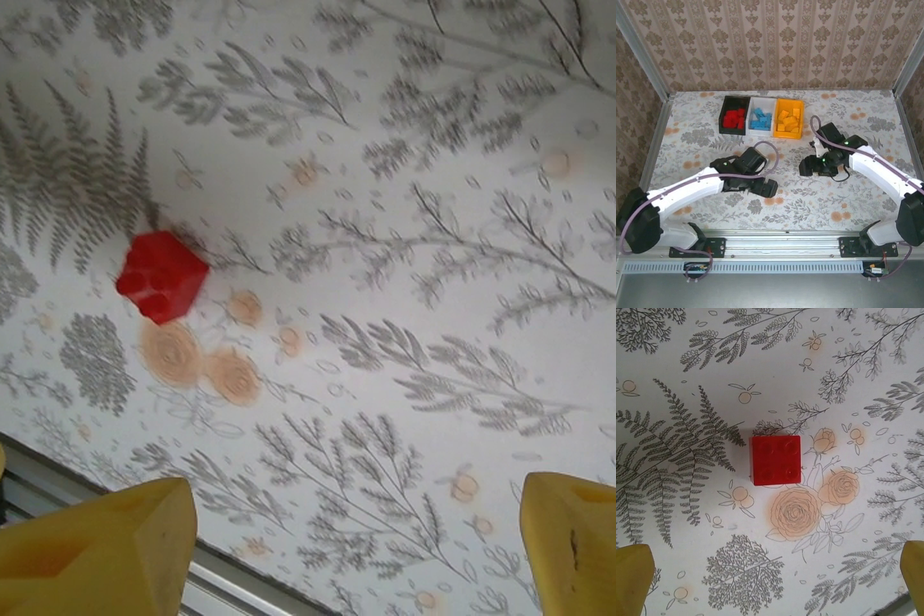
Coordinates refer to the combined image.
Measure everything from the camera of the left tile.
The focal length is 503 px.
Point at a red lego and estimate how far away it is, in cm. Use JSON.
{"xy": [161, 273], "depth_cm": 22.4}
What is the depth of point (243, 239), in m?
0.227
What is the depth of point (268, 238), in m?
0.221
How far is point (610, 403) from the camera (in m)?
0.180
